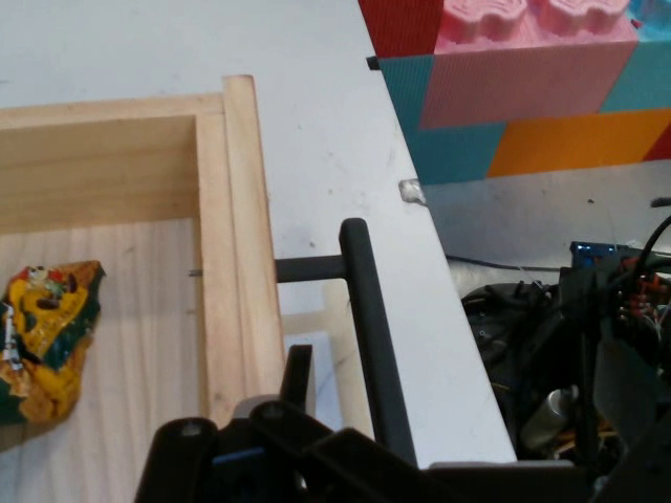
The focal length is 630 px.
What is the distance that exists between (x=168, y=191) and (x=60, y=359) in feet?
0.354

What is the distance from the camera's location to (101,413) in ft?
1.054

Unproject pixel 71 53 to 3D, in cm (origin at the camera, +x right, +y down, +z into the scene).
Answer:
(-20.1, -15.0, 48.7)

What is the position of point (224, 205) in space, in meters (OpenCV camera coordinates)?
(-0.050, -0.020, 0.285)

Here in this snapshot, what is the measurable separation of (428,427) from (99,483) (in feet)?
0.543

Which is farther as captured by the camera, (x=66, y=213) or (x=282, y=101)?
(x=282, y=101)

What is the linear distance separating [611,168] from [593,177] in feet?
0.139

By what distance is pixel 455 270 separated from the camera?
1022 millimetres

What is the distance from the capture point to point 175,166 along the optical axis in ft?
1.131

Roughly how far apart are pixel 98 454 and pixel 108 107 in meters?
0.170

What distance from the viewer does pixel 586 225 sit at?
3.540 feet

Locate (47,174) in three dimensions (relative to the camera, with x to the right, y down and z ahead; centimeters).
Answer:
(-15.2, -4.0, 33.7)

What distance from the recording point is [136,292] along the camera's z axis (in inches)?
14.11

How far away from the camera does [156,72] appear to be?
48.0cm

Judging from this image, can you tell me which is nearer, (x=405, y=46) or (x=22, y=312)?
(x=22, y=312)

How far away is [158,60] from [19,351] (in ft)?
0.908

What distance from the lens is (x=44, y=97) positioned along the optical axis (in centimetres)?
46.1

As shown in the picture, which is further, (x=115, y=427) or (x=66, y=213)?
(x=66, y=213)

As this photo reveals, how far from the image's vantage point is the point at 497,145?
3.372 feet

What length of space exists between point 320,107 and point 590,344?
38.3cm

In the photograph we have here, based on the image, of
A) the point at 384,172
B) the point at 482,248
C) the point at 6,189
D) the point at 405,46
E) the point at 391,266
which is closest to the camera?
the point at 6,189

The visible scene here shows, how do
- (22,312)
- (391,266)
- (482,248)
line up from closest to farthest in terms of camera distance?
(22,312), (391,266), (482,248)

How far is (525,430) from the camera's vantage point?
2.421ft
